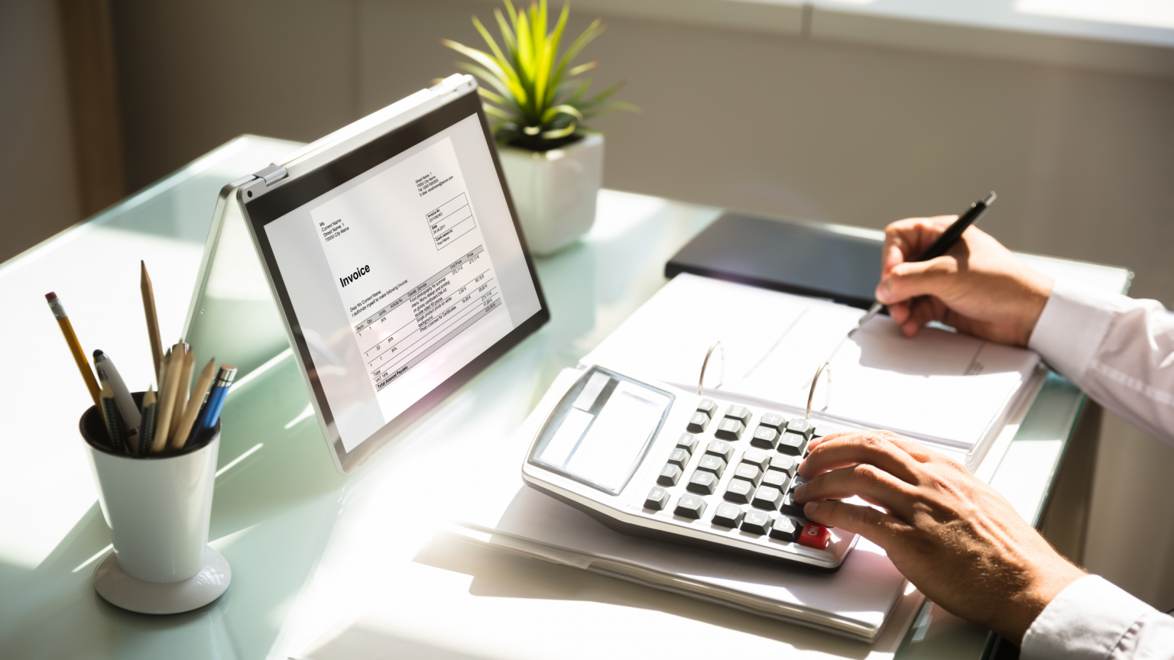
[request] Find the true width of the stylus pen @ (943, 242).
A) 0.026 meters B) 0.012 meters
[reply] B
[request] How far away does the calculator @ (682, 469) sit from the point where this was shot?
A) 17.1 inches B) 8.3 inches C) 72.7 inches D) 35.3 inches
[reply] D
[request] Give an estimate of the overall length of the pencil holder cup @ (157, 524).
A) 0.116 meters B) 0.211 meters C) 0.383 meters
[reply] A
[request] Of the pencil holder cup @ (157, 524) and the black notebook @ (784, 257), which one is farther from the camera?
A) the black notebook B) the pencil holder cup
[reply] A
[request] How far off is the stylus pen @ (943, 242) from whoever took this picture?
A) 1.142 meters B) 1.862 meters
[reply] A
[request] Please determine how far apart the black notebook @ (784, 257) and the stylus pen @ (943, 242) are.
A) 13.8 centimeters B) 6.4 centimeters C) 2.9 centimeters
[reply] A
